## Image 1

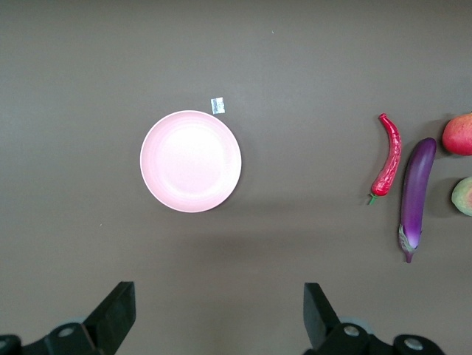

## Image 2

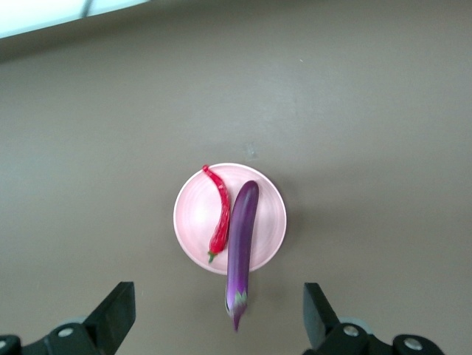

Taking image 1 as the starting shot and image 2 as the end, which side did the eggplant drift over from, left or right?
right
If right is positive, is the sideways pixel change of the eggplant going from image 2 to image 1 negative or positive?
positive
